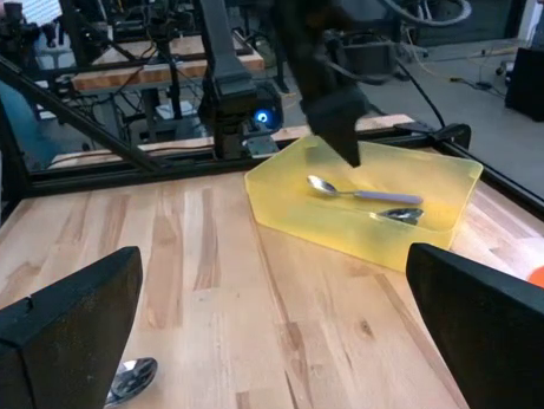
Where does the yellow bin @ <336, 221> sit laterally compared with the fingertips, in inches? right: 3.5 inches
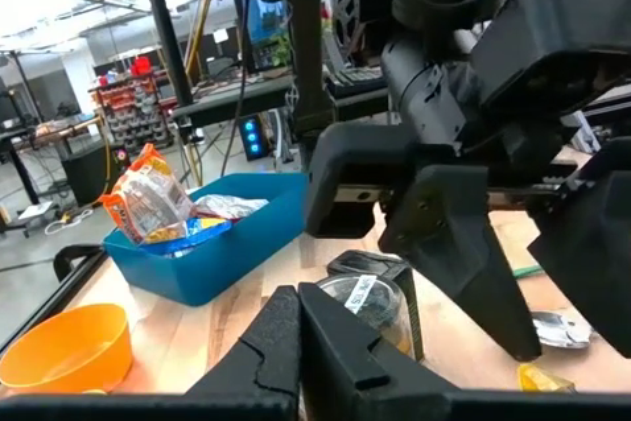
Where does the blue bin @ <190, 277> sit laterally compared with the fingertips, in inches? left: 3.2 inches
